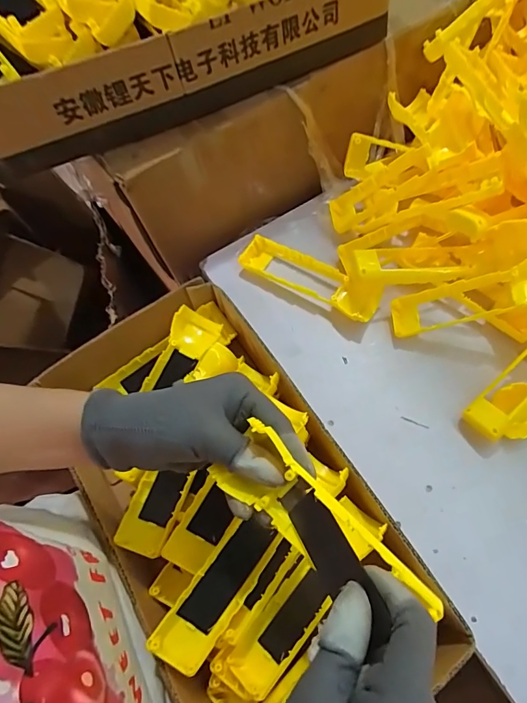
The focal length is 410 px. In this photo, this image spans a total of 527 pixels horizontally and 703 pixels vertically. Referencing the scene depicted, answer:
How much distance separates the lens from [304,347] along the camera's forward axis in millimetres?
447

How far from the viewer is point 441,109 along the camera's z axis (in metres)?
0.46

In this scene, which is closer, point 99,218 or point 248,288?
point 248,288

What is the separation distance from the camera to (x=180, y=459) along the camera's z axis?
0.26 m

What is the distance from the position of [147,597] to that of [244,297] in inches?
12.75

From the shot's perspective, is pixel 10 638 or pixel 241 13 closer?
pixel 10 638

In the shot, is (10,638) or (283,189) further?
(283,189)

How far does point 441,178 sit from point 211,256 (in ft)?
0.90

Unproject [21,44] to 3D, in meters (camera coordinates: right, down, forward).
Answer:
(-0.180, -0.234, 0.395)

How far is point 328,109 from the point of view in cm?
48.9

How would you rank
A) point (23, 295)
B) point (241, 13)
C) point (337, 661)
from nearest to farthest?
point (337, 661) < point (241, 13) < point (23, 295)

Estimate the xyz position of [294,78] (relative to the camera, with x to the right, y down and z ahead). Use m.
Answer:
(0.042, -0.269, 0.455)

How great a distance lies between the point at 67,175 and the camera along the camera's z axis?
61.2 cm

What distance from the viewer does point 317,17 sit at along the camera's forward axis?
1.379 feet

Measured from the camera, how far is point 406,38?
49.0 centimetres

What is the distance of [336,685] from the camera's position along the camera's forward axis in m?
0.17

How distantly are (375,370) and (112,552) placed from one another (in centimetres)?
29.4

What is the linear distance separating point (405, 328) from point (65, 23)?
1.274 feet

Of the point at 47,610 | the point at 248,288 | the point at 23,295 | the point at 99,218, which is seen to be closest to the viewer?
the point at 47,610

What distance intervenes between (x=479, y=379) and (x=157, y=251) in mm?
392

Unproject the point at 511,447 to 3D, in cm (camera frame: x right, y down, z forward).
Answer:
(24.5, 9.6, 35.1)

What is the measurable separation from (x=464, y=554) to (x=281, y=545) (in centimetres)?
16.7

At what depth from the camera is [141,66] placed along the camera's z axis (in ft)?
1.30
